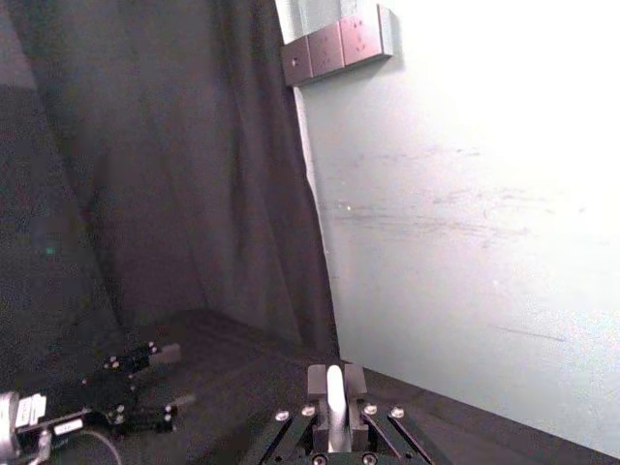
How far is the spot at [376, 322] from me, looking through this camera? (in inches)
36.1 inches
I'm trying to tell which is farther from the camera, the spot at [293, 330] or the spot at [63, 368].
the spot at [293, 330]
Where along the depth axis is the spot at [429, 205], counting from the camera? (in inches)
29.4 inches
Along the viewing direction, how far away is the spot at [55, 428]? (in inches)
13.4 inches
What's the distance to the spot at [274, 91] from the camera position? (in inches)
34.1 inches
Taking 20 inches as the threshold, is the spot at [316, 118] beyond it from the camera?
yes
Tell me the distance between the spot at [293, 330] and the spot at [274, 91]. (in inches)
23.1 inches
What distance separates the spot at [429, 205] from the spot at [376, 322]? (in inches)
12.8 inches
